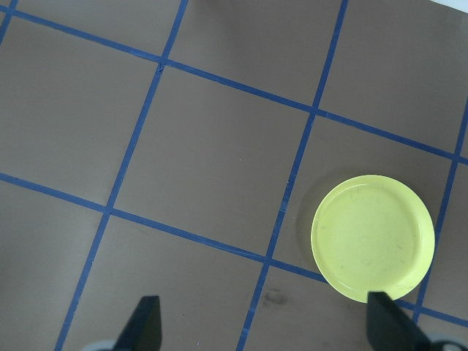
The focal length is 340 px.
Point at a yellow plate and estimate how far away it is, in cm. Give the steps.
Position in the image: (373, 234)
Edges: (312, 243), (433, 232)
Size in the image = sqrt((433 - 312)^2 + (243 - 232)^2) = 121 px
Actual size ≈ 18.1 cm
Depth = focal length * actual size / size in the image = 340 * 18.1 / 121 = 50.9 cm
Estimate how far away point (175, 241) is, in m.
0.49
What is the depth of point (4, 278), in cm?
47.5
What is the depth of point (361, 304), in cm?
49.8
